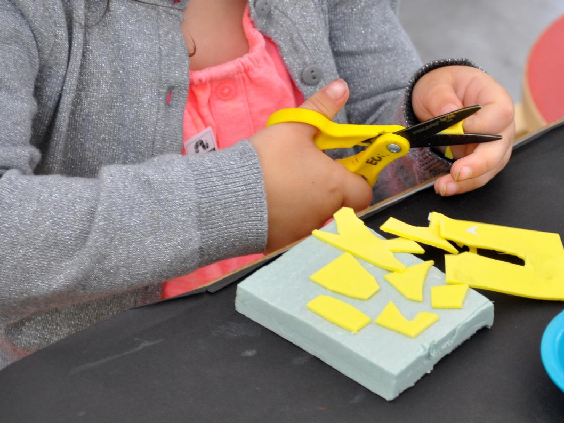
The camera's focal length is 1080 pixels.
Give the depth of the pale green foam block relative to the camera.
51.5 centimetres

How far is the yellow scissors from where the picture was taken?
64.6 centimetres

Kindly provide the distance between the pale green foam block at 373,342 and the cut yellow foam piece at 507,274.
9.2 centimetres

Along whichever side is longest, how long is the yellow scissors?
14.3 centimetres

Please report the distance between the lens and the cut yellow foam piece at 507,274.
56.7 centimetres

